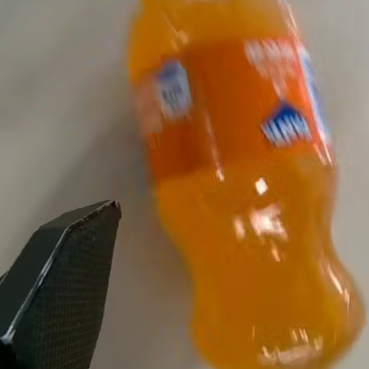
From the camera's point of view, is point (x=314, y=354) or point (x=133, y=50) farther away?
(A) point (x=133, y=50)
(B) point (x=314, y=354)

A

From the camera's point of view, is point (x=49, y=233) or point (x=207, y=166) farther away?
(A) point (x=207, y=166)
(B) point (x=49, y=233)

A

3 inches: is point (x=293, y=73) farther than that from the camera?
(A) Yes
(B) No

A

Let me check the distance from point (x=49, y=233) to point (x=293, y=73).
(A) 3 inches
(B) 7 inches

A

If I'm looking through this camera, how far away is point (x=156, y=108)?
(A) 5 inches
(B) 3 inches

A

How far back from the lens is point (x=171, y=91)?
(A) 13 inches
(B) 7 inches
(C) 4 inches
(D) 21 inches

C

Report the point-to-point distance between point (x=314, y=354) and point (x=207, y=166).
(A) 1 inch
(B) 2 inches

B

